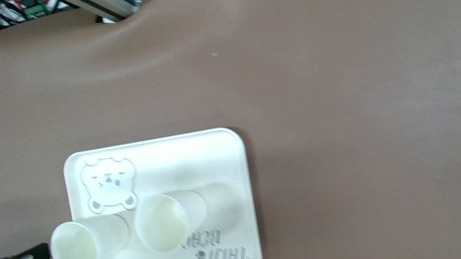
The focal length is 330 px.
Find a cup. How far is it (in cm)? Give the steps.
Pixel: (86, 242)
Opposite edges: (51, 254), (128, 237)
Size in the image = √((128 − 51)² + (254 − 237)²) = 79 px
True size ≈ 10.7 cm
Distance = focal length × true size ÷ size in the image = 330 × 10.7 ÷ 79 = 44.7 cm
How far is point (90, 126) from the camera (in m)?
0.530
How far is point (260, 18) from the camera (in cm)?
45.7
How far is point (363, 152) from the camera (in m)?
0.440
